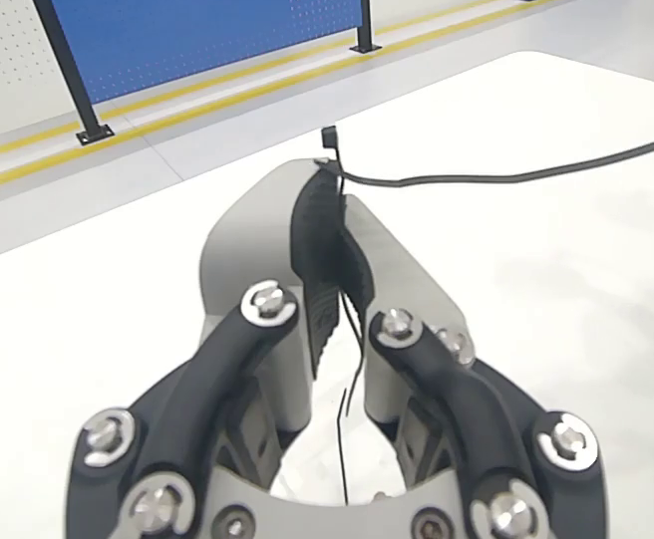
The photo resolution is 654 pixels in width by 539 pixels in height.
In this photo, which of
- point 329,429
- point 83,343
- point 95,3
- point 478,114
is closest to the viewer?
point 329,429

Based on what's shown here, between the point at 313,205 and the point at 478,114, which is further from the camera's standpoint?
the point at 478,114

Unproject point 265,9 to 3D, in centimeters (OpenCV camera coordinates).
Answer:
(-28.0, -118.2, 201.4)

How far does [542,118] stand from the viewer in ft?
1.63

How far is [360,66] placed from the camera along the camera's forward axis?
228.2 cm

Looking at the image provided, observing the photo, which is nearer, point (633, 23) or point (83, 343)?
point (83, 343)

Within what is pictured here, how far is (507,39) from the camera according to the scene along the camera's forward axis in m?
2.38

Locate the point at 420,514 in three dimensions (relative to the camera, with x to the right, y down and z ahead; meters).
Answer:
(0.012, 0.032, 0.067)

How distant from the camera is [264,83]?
216.4 centimetres

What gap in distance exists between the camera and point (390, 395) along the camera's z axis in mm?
92

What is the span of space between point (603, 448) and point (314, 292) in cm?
20.9

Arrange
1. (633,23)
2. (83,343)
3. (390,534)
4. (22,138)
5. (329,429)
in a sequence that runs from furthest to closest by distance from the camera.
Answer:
(633,23) → (22,138) → (83,343) → (329,429) → (390,534)

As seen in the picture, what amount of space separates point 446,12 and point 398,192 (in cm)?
270.0

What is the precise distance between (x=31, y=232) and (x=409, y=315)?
1.68 m

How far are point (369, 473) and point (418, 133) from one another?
35.9 cm

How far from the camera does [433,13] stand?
255.1 cm

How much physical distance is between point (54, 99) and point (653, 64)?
2.53 meters

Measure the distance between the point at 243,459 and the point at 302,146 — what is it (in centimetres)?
44.2

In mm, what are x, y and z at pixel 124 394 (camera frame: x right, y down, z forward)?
(-124, 75, 301)

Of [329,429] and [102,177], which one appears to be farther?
[102,177]

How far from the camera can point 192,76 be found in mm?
2128

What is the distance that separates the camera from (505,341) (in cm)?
30.0

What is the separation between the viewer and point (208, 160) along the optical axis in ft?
5.60
